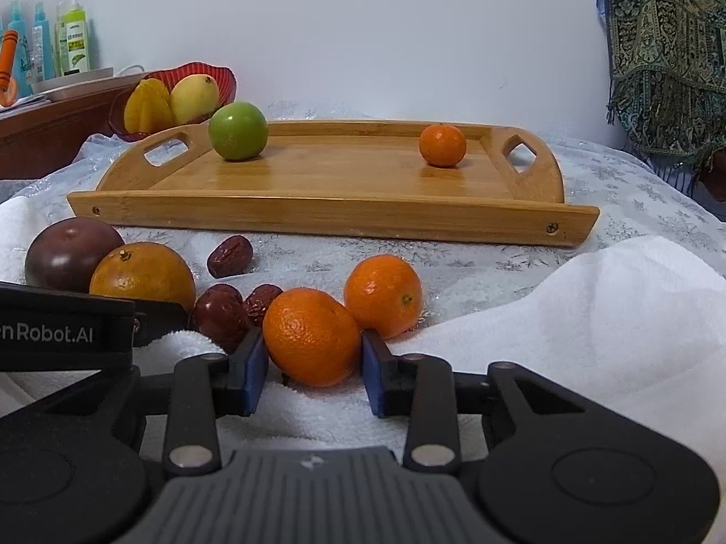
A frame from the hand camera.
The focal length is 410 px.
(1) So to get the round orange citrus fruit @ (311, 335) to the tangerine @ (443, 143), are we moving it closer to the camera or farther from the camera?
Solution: farther
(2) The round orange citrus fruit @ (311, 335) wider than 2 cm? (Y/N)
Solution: Y
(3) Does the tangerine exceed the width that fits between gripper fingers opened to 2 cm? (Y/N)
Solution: Y
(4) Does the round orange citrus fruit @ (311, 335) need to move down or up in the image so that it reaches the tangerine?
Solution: up
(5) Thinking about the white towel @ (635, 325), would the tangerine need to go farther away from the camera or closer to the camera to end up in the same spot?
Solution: closer
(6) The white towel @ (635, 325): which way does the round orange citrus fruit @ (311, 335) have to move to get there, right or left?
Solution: right
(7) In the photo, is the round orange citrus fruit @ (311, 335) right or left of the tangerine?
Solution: left
